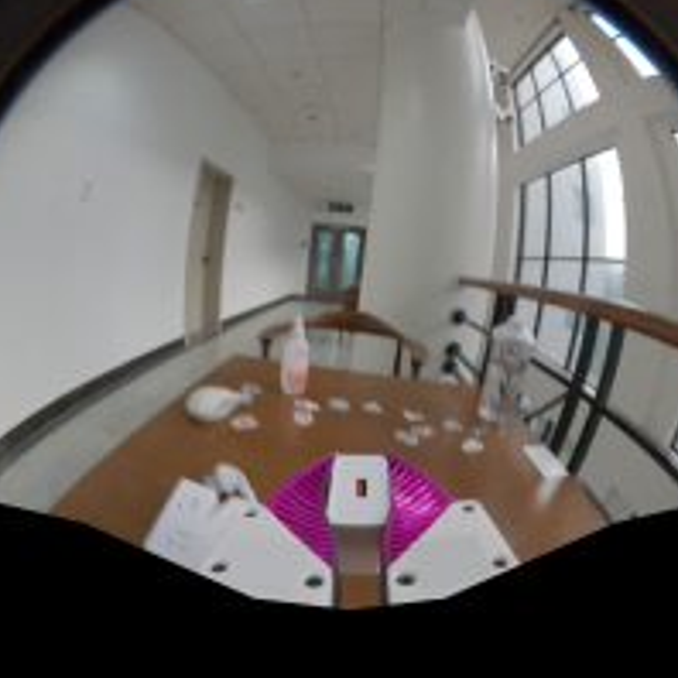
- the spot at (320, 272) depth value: 735.3cm
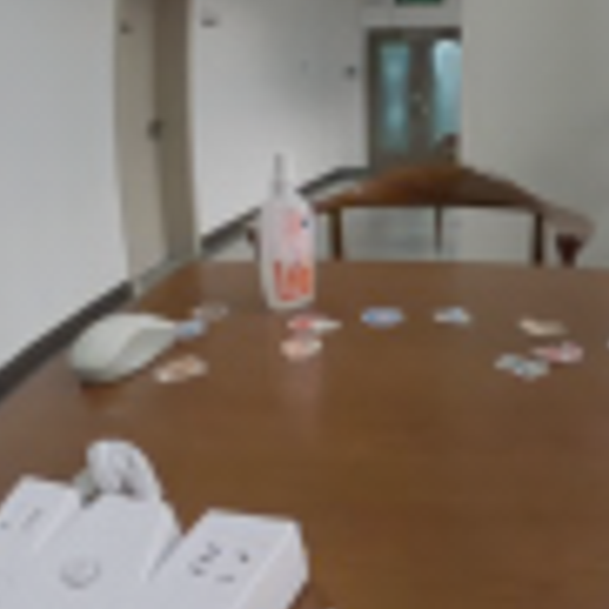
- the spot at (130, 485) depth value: 28.8cm
